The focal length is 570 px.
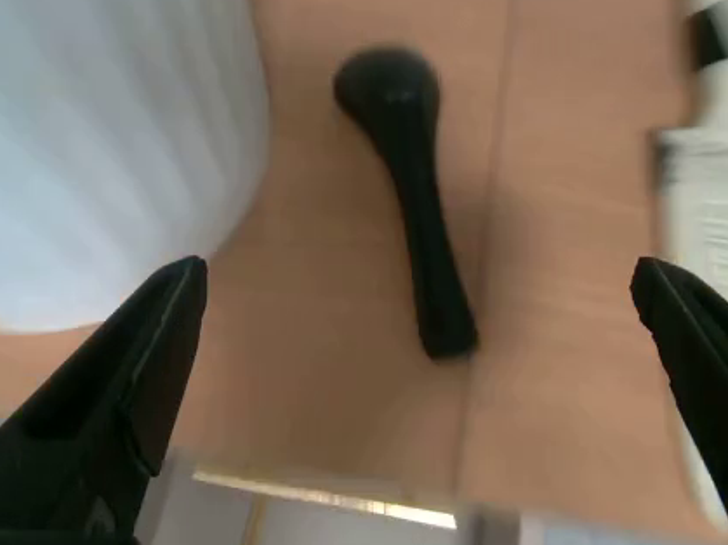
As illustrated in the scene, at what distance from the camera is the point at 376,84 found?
0.237 metres

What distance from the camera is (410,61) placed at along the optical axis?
24.1 cm

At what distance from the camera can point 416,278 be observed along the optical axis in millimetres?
221

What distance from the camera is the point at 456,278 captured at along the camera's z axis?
0.706 feet

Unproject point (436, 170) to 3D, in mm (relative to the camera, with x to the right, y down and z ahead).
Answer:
(30, -41, 232)

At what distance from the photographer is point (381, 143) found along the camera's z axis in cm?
23.4

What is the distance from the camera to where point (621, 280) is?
0.236 m

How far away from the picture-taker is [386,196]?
236 millimetres

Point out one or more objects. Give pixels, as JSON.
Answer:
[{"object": "white knife", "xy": [723, 200]}, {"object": "black handle", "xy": [419, 209]}]

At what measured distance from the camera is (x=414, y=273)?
0.723ft
